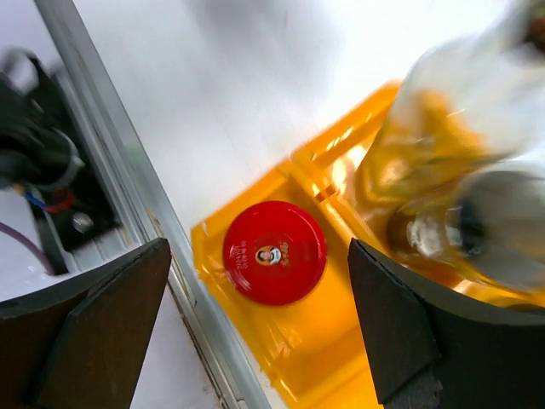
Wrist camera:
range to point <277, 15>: 36.9 cm
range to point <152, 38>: 38.6 cm
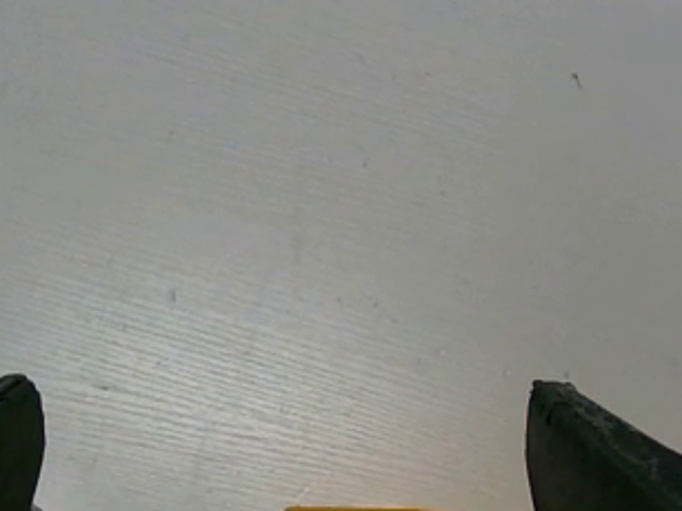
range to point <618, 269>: 46.7 cm
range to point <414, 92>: 46.8 cm
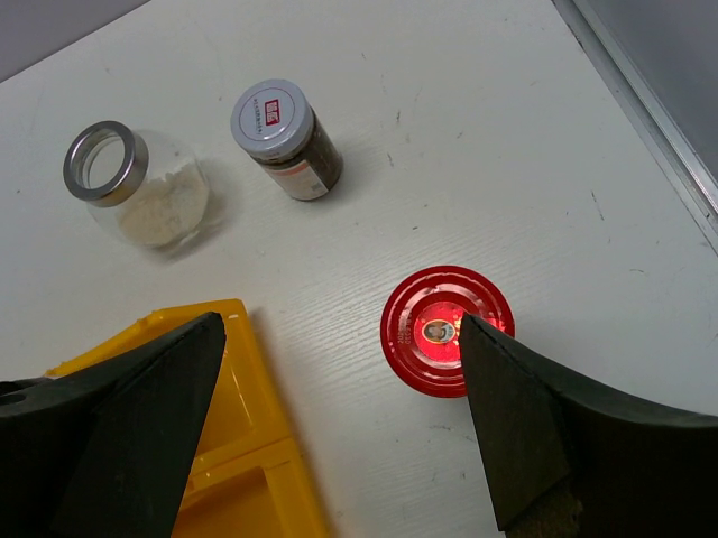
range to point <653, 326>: 31.2 cm
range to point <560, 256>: 33.9 cm
